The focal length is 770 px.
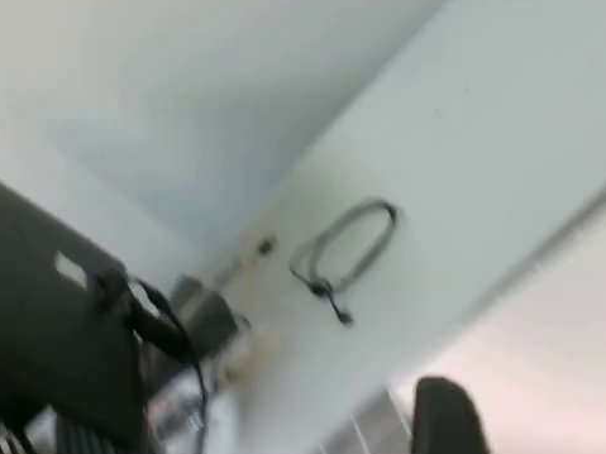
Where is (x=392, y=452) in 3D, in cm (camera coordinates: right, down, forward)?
(6.3, 15.9, 54.6)

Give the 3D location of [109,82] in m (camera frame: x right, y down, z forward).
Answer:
(-0.293, -0.219, 1.157)

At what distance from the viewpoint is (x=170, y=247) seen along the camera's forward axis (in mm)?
1311

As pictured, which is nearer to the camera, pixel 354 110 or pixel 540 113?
pixel 540 113

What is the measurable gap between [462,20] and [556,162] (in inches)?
16.14

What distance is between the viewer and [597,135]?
25.39 inches

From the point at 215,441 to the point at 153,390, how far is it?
5.48 inches

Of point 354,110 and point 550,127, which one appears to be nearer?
point 550,127

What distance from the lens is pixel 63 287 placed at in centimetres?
77.9

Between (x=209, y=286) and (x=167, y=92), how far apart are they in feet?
1.07

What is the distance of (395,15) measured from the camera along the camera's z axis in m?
1.15

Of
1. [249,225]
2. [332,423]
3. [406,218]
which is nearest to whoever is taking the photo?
[332,423]

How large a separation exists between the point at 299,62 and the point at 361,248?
469 mm

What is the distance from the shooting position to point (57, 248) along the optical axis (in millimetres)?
849

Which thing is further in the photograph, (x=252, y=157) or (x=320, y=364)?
(x=252, y=157)

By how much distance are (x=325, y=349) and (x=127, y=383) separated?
0.19 m

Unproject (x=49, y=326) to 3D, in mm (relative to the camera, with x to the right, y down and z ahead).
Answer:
(-231, 91, 697)

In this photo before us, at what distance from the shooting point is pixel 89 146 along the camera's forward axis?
1.21 m

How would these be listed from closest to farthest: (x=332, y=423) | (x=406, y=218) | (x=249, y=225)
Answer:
(x=332, y=423), (x=406, y=218), (x=249, y=225)

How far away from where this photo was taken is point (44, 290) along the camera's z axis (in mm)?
746

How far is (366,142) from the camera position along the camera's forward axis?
3.241ft

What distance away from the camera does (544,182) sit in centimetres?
65.4

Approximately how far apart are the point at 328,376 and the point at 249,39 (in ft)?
2.07
